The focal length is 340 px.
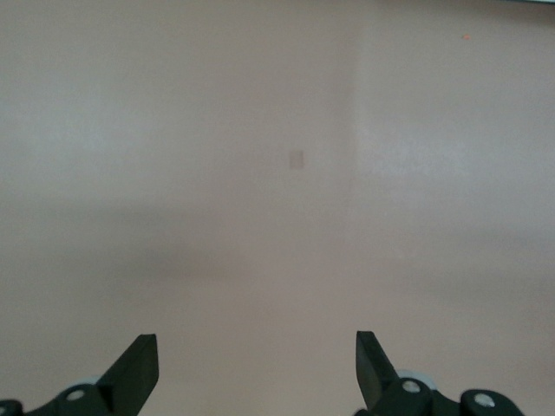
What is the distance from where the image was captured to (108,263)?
57.7 cm

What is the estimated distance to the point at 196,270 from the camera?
22.83 inches

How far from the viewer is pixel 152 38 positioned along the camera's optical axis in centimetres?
53.8

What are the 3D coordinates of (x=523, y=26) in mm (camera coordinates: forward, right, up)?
(541, 394, 300)

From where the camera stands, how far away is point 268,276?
0.58 m

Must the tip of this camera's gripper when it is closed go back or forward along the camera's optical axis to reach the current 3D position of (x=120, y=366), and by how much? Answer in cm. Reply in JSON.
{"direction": "back", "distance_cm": 4.3}

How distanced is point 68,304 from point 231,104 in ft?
1.47

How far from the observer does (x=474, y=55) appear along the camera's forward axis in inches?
21.46

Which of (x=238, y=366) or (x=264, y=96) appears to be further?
(x=238, y=366)

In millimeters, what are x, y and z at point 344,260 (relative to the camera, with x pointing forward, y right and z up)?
(580, 111, -84)

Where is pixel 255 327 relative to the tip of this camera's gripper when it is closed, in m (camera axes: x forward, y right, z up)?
(0.427, -0.033, -0.141)

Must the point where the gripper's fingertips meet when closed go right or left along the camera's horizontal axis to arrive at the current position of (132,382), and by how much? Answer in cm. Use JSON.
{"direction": "left", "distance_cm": 4.5}

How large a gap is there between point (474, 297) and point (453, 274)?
0.06 m

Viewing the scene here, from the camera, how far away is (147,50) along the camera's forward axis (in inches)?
21.28

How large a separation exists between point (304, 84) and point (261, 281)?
33.8cm

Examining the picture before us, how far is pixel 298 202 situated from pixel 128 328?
372 mm

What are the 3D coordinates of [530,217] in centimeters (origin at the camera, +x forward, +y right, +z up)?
(57.4, 43.1, -1.1)

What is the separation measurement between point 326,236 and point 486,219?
27.7 cm

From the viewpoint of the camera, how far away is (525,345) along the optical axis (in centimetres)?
59.8

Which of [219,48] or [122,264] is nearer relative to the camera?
[219,48]

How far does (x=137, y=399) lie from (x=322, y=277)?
47.3 cm

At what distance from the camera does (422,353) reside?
59.9cm

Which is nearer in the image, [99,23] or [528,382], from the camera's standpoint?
[99,23]

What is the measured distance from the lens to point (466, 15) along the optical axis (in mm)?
538

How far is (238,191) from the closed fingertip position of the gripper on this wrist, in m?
0.42
